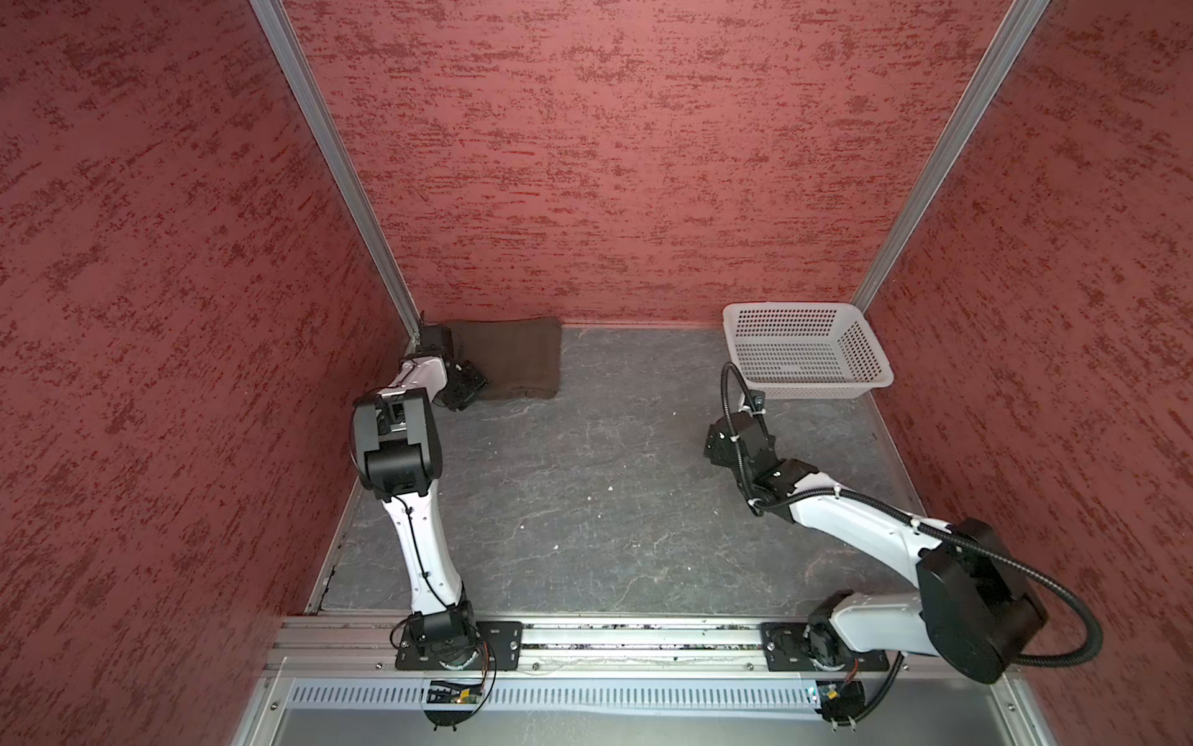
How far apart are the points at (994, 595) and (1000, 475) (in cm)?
44.8
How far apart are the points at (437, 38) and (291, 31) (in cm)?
24.1
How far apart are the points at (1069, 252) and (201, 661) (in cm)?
137.7
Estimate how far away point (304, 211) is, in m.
0.826
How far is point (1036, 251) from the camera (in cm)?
71.7
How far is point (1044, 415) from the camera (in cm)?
70.2
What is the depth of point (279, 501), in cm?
76.5
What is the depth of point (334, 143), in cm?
87.1
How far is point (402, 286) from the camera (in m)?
1.161
